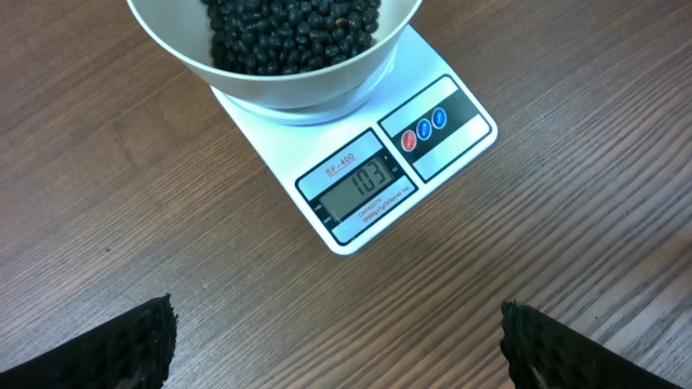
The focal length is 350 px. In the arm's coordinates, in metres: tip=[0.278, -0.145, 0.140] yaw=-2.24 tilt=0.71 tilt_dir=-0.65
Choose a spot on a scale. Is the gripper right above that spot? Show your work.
Scale: pixel (361, 151)
Where the gripper would land: (348, 300)
Gap right in the image: about 0.007 m
Gap up in the image: about 0.100 m
Image right, in the arm's axes = (cos(yaw), sin(yaw)) = (cos(-2.24), sin(-2.24)) = (-0.620, -0.784)
Image up, in the arm's axes = (-sin(yaw), cos(yaw)) = (0.784, -0.620)
Move = gap right * image right + gap up * image up = 0.007 * (-0.620, -0.784) + 0.100 * (0.784, -0.620) = (0.074, -0.067) m
Target = tip + move = (0.278, -0.145) + (0.074, -0.067) = (0.352, -0.212) m
Length of the move = sqrt(0.074^2 + (-0.067)^2) = 0.100 m
Lined up (within 0.02 m)? 0.100 >= 0.02, so no
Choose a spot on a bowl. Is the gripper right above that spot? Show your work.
Bowl: pixel (174, 19)
Where the gripper would land: (348, 300)
Gap right in the image: about -0.109 m
Gap up in the image: about 0.166 m
Image right, in the arm's axes = (cos(yaw), sin(yaw)) = (cos(-2.24), sin(-2.24)) = (-0.620, -0.784)
Image up, in the arm's axes = (-sin(yaw), cos(yaw)) = (0.784, -0.620)
Move = gap right * image right + gap up * image up = -0.109 * (-0.620, -0.784) + 0.166 * (0.784, -0.620) = (0.198, -0.017) m
Target = tip + move = (0.278, -0.145) + (0.198, -0.017) = (0.476, -0.162) m
Length of the move = sqrt(0.198^2 + (-0.017)^2) = 0.199 m
Lined up (within 0.02 m)? 0.199 >= 0.02, so no
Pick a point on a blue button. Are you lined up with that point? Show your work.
Blue button: pixel (440, 113)
Where the gripper would land: (348, 300)
Gap right in the image: about 0.066 m
Gap up in the image: about 0.131 m
Image right, in the arm's axes = (cos(yaw), sin(yaw)) = (cos(-2.24), sin(-2.24)) = (-0.620, -0.784)
Image up, in the arm's axes = (-sin(yaw), cos(yaw)) = (0.784, -0.620)
Move = gap right * image right + gap up * image up = 0.066 * (-0.620, -0.784) + 0.131 * (0.784, -0.620) = (0.062, -0.133) m
Target = tip + move = (0.278, -0.145) + (0.062, -0.133) = (0.340, -0.278) m
Length of the move = sqrt(0.062^2 + (-0.133)^2) = 0.147 m
Lined up (within 0.02 m)? 0.147 >= 0.02, so no
